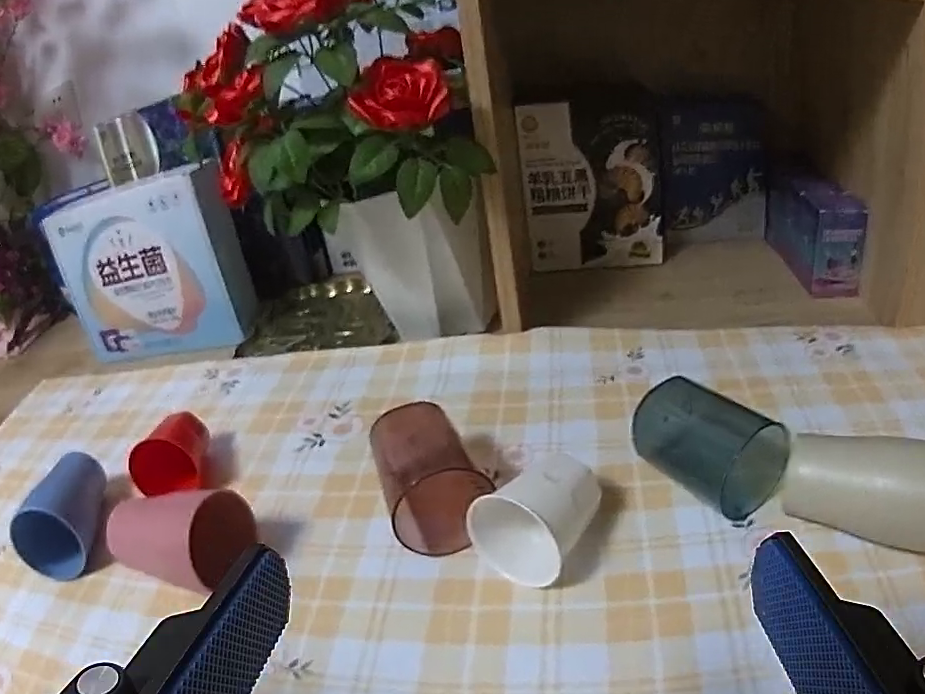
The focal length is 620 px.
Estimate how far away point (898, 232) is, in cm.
54.8
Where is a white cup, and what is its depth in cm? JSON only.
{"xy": [511, 523], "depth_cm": 37.2}
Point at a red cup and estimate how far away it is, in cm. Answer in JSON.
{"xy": [166, 464], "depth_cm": 45.9}
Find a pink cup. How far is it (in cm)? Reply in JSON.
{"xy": [188, 536], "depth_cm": 33.3}
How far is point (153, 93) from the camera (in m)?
0.822
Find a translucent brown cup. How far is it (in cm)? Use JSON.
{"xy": [433, 482], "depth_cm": 36.3}
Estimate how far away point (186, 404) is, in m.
0.590
